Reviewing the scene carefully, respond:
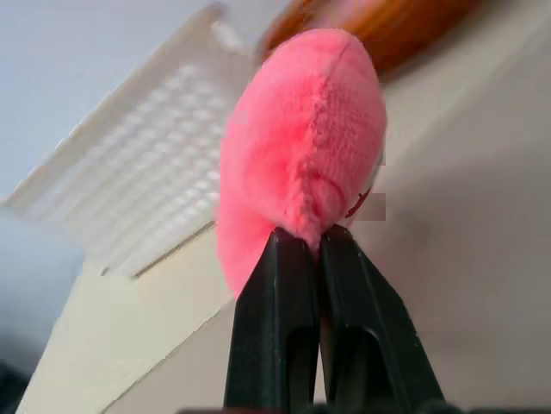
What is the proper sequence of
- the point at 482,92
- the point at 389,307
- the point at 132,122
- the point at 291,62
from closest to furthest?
the point at 389,307 → the point at 291,62 → the point at 482,92 → the point at 132,122

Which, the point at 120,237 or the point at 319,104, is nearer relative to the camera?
the point at 319,104

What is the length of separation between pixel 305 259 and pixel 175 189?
268mm

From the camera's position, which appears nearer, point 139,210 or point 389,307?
point 389,307

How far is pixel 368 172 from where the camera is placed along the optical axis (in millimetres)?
91

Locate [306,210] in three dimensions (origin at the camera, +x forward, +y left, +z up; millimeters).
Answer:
(79, -7, 0)

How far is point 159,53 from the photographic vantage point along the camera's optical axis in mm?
245

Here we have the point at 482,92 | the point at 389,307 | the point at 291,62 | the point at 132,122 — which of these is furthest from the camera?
the point at 132,122

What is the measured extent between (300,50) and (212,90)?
18.1 centimetres

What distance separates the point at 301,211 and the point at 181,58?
0.704 ft

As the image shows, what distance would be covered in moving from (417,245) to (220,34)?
190 millimetres

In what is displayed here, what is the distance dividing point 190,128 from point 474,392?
0.829ft

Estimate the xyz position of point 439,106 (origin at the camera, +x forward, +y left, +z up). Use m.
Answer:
(0.220, -0.107, 0.067)

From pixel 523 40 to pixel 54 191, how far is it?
0.39m

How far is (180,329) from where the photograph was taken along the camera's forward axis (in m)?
0.23

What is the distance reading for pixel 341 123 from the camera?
0.08 meters

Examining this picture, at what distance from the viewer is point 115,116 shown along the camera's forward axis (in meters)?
0.28

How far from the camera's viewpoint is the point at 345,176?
8.3 cm

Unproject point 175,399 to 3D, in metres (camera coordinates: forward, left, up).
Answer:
(0.183, 0.054, -0.104)

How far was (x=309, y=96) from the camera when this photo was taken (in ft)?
0.27

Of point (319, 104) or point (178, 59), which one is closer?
point (319, 104)

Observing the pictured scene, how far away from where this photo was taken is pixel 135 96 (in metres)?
0.27

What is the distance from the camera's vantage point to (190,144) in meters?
0.29
